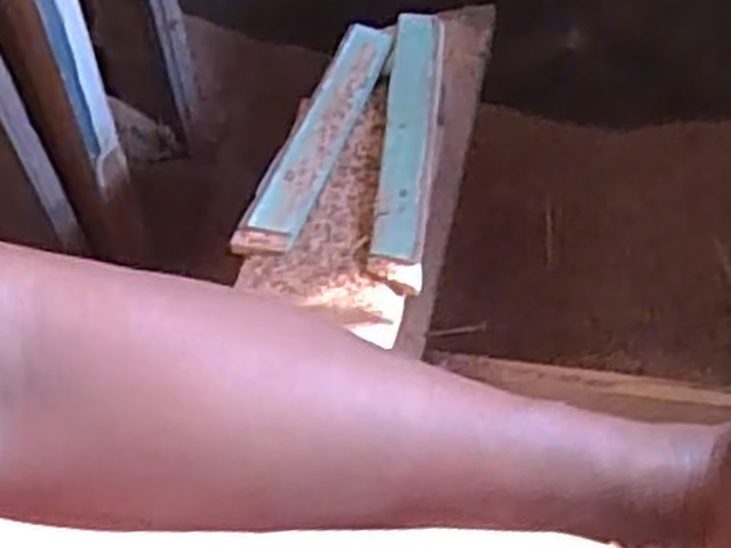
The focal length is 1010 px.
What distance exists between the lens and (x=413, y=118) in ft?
2.870

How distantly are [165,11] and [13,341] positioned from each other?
1.064 metres

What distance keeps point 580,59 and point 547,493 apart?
1460 millimetres

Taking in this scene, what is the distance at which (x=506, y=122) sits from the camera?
1.778 meters

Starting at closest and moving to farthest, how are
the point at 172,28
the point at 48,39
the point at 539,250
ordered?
the point at 48,39 < the point at 172,28 < the point at 539,250

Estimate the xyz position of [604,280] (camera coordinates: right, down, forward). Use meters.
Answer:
(0.446, 0.011, 1.885)

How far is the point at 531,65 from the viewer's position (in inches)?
66.98

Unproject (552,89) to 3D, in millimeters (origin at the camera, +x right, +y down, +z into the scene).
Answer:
(322, -318, 1736)

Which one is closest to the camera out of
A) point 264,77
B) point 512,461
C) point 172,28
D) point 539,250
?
point 512,461

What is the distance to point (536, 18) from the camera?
1.627 meters

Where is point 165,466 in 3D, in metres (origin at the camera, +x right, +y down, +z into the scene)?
(-0.060, 0.057, 0.301)

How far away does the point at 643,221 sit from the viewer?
183.7 cm

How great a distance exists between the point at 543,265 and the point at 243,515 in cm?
162.3

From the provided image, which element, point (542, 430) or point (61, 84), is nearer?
point (542, 430)

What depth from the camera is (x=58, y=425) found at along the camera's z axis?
0.286 meters

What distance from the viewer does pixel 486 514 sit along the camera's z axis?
33.5 centimetres

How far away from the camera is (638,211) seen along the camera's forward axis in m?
1.831

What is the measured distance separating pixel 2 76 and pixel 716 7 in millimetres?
1138

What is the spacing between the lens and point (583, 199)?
6.044 ft

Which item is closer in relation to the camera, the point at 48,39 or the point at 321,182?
the point at 321,182

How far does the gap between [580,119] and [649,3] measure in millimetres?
244

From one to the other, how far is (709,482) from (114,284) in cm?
20.4

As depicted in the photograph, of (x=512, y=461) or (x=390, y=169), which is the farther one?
(x=390, y=169)
